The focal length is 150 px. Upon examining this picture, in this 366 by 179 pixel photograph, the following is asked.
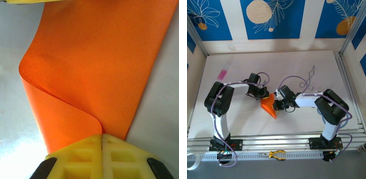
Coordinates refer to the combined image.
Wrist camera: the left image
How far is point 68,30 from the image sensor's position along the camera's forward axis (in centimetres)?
10.4

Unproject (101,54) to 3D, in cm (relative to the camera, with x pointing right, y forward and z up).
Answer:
(0.7, 9.0, 2.1)

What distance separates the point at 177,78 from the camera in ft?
0.220

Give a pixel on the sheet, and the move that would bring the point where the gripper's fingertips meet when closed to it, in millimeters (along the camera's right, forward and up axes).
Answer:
[101,67], offset (-1, -2, 47)

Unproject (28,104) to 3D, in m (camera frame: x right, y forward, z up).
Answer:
(-0.063, 0.156, -0.016)

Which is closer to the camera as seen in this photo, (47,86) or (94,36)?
(94,36)

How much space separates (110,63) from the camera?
0.087 meters

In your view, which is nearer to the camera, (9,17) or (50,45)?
(50,45)

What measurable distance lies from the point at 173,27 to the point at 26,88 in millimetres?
133

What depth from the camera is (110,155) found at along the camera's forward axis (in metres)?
0.066

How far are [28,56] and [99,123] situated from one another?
0.094 m

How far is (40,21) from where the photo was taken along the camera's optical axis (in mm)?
125

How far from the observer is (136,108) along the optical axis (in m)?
0.081

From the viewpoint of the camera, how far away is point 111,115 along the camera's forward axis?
91 millimetres

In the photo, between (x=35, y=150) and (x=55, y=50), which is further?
(x=35, y=150)

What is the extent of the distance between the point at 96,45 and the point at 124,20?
0.022m

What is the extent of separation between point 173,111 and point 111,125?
0.124ft

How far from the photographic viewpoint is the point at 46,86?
0.127 m
